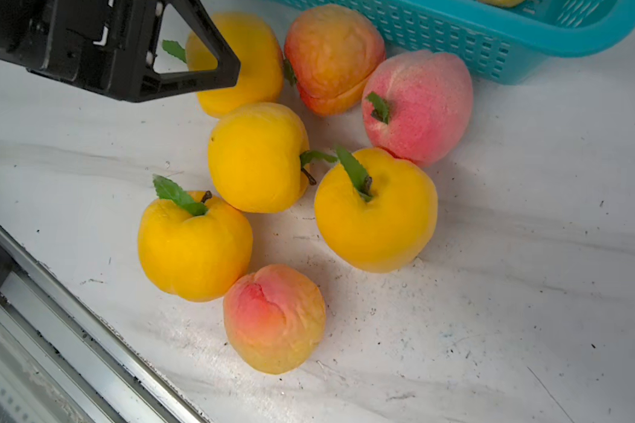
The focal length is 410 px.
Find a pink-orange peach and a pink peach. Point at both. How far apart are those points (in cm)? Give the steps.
Pink-orange peach: at (335, 45), depth ≈ 27.7 cm
Pink peach: at (274, 304), depth ≈ 25.0 cm
Difference in the image plane ≈ 16.5 cm
Depth difference = 27.7 - 25.0 = 2.7 cm
Distance = √(difference in the image plane² + depth difference²) = √(16.5² + 2.7²) = 16.7 cm
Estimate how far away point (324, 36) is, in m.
0.278
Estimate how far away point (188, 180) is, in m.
0.357
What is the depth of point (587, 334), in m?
0.268
